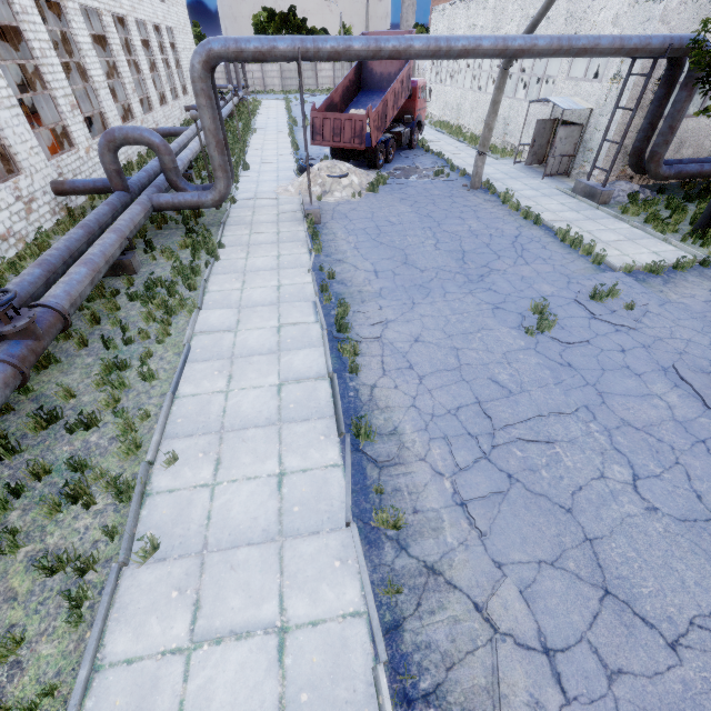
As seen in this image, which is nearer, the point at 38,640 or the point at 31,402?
the point at 38,640

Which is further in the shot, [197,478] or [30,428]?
[30,428]

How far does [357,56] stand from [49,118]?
47.8 feet

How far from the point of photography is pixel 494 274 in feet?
34.3

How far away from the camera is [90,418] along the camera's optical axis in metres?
6.16

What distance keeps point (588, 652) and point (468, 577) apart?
53.3 inches

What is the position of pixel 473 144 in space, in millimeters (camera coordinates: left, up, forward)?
(-7993, 14222, 24016)

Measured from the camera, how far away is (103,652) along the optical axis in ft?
12.9

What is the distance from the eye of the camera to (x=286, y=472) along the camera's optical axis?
18.3 feet

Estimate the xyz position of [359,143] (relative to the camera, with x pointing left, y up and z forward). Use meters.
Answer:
(-0.19, 10.13, 17.02)

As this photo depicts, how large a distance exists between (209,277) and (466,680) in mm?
10403

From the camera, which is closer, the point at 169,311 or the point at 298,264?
the point at 169,311

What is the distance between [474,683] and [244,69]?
2758 inches

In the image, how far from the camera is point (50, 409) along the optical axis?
6.62 meters

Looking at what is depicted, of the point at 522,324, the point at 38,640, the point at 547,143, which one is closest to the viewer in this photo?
the point at 38,640

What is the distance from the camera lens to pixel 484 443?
5.92m

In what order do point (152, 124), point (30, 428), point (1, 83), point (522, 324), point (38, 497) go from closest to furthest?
point (38, 497), point (30, 428), point (522, 324), point (1, 83), point (152, 124)

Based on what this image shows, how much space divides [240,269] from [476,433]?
8323mm

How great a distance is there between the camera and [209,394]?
6.87m

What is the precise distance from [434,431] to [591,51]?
1408 cm

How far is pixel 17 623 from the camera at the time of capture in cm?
412

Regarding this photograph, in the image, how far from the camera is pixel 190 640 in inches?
157

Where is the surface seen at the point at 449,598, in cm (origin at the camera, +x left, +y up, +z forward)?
(-113, -293, 429)
